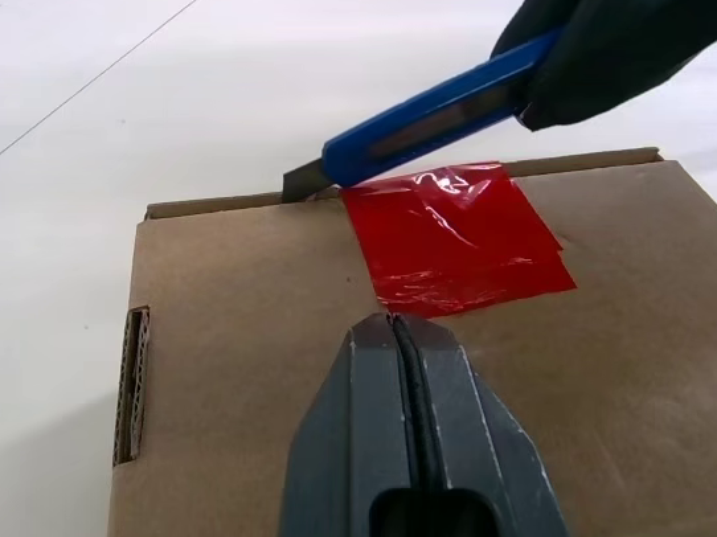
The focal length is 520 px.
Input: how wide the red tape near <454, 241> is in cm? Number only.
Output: 4.6
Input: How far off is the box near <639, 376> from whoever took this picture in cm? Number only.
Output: 10.4
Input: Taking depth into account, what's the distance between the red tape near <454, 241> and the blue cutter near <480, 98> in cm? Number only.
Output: 3.4
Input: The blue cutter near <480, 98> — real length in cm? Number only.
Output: 6.5
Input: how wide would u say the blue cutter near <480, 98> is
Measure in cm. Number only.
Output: 1.3
